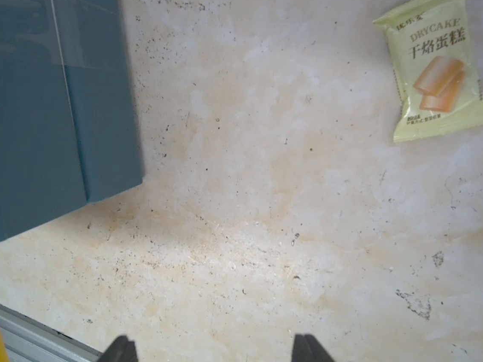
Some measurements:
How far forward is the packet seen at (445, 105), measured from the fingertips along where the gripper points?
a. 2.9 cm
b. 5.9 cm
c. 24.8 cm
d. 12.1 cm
d
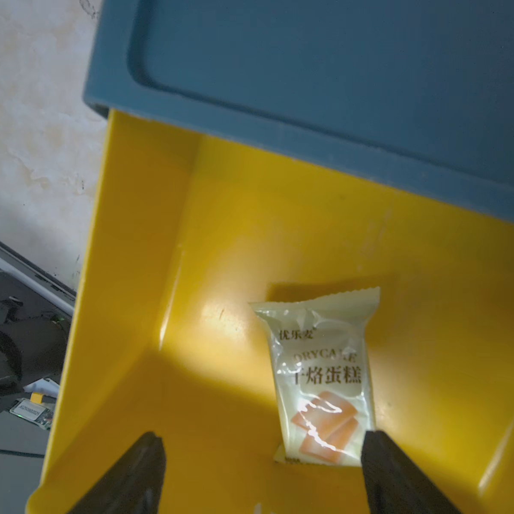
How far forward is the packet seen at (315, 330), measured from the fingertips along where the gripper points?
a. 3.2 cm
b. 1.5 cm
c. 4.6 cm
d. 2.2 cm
c
